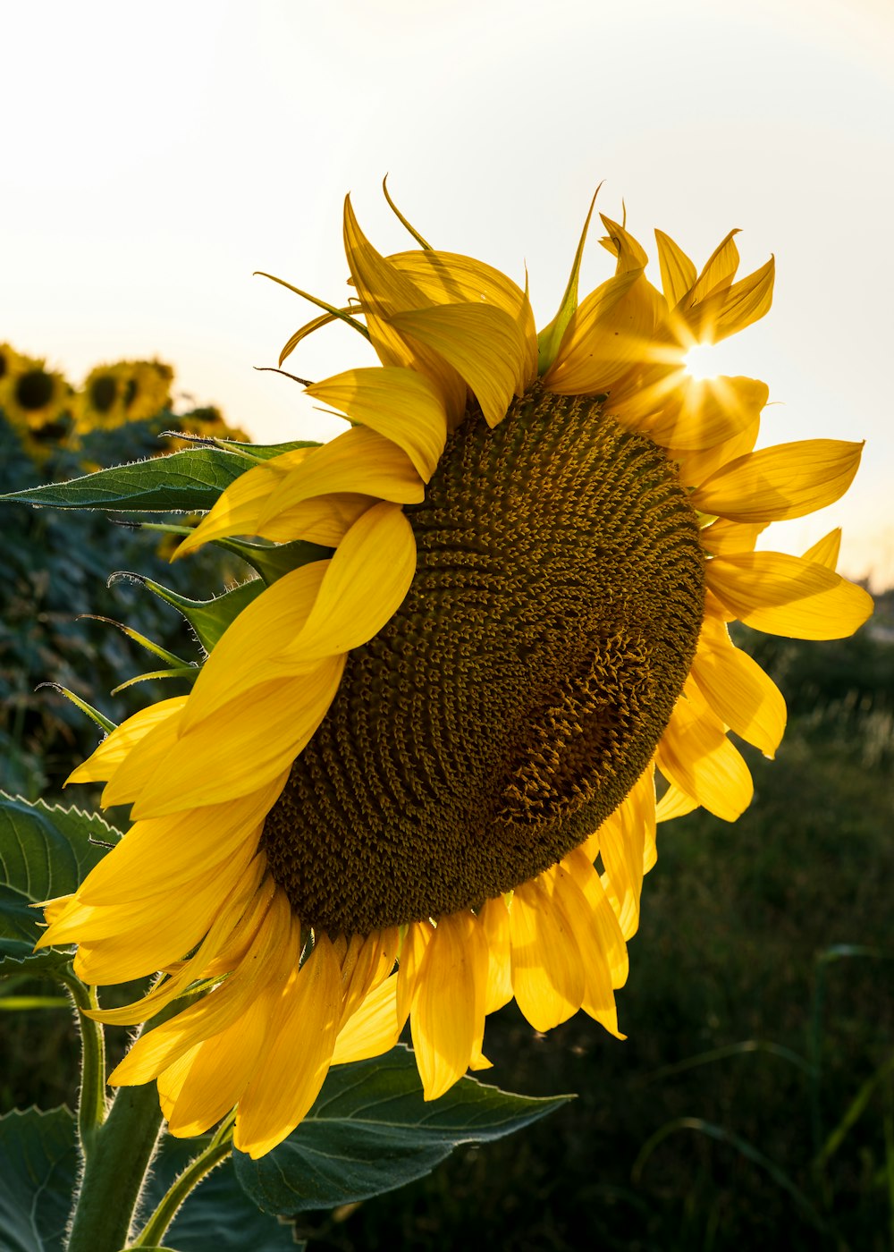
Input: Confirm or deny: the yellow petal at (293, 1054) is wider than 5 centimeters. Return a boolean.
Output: false
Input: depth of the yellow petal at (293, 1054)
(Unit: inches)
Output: 20 inches
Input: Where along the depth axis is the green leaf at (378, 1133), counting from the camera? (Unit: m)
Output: 0.53 meters
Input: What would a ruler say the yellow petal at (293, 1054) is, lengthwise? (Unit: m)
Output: 0.06 meters
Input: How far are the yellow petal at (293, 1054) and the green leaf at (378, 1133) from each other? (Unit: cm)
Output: 5 centimeters
